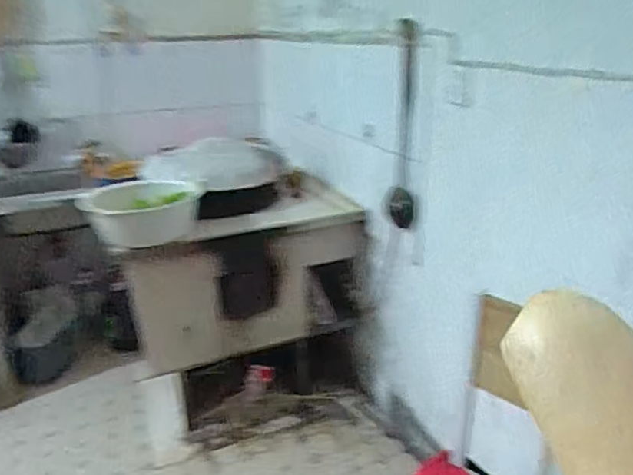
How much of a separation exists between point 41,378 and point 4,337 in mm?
562

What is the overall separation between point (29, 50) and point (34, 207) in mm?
615

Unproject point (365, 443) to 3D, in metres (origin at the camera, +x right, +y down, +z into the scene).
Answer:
(0.170, 0.713, 1.812)

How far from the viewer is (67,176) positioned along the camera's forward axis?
7.273 feet

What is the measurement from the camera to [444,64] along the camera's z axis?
1.154 metres

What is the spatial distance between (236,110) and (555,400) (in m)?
2.603

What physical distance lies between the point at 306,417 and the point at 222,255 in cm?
76.2

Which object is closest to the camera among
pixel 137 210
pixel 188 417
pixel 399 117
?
pixel 137 210

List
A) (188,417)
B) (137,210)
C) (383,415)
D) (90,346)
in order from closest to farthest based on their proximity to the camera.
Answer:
(137,210)
(383,415)
(188,417)
(90,346)

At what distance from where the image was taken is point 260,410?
203.6 centimetres

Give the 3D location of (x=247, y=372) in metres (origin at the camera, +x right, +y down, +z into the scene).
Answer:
(-0.275, 0.541, 2.106)

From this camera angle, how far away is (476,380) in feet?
3.483

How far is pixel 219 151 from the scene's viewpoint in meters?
1.790

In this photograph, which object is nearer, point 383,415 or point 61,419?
point 383,415

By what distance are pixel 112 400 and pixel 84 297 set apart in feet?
1.522

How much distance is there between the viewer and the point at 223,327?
1.905 metres

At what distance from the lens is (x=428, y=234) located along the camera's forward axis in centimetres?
158.4

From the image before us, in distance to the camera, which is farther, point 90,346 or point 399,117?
point 90,346

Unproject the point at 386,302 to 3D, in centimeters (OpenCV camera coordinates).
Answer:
(24.5, 22.9, 183.7)

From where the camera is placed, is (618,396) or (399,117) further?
(399,117)

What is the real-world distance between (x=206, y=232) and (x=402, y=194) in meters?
0.607

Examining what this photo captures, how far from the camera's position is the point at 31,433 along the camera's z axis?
2.067 meters

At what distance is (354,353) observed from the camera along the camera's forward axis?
203.2cm
